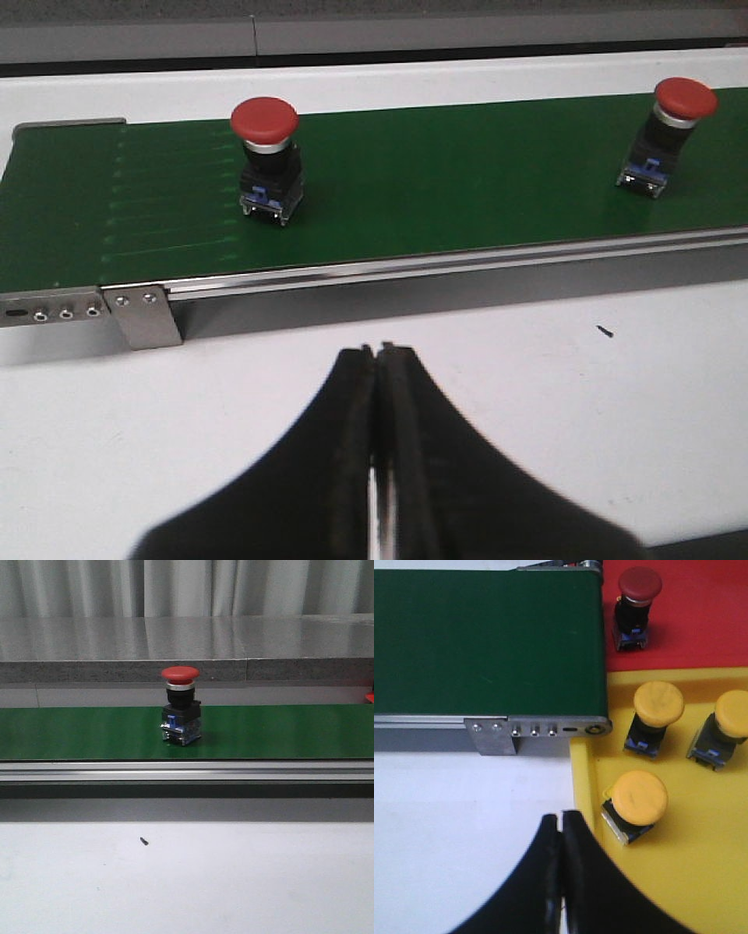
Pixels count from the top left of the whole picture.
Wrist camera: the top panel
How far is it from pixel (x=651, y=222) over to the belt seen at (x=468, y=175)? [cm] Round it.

Around 13 cm.

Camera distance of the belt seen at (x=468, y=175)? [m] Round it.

The depth is 0.41 m.

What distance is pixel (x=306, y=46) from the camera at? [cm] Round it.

Estimated at 59 cm.

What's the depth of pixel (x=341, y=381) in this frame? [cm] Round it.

10 cm from the camera.

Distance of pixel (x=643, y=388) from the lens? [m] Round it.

The camera is 0.39 m from pixel (x=643, y=388).

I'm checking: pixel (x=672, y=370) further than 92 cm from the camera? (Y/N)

N.

